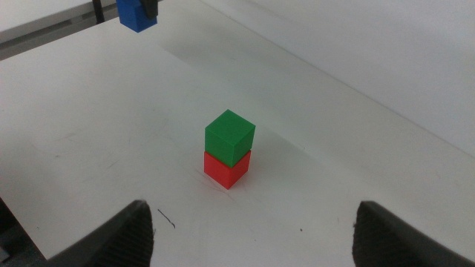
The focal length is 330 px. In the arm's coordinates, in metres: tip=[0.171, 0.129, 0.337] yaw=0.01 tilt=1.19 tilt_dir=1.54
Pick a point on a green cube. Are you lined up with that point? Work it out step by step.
Green cube: at (231, 135)
Where the gripper would land if it went straight down: below the image
Offset right in the image ≈ 0.005 m
Offset up in the image ≈ 0.264 m
Image right, in the arm's axes = (cos(yaw), sin(yaw)) = (cos(0.01), sin(0.01)) = (1.000, 0.010)
Image up, in the arm's axes = (-sin(yaw), cos(yaw)) = (-0.010, 1.000)
Move = offset right × image right + offset up × image up = 0.005 × (1.000, 0.010) + 0.264 × (-0.010, 1.000) = (0.002, 0.264) m
Target = tip + move = (0.171, 0.129) + (0.002, 0.264) = (0.173, 0.393) m
Length of the move = √(0.002² + 0.264²) = 0.264 m
Lined up (within 0.02 m)? 0.264 ≥ 0.02, so no
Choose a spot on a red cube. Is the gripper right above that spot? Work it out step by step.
Red cube: at (226, 170)
Where the gripper would land if it went straight down: below the image
Offset right in the image ≈ 0.004 m
Offset up in the image ≈ 0.256 m
Image right, in the arm's axes = (cos(yaw), sin(yaw)) = (cos(0.01), sin(0.01)) = (1.000, 0.010)
Image up, in the arm's axes = (-sin(yaw), cos(yaw)) = (-0.010, 1.000)
Move = offset right × image right + offset up × image up = 0.004 × (1.000, 0.010) + 0.256 × (-0.010, 1.000) = (0.001, 0.256) m
Target = tip + move = (0.171, 0.129) + (0.001, 0.256) = (0.172, 0.385) m
Length of the move = √(0.001² + 0.256²) = 0.256 m
Lined up (within 0.02 m)? 0.256 ≥ 0.02, so no
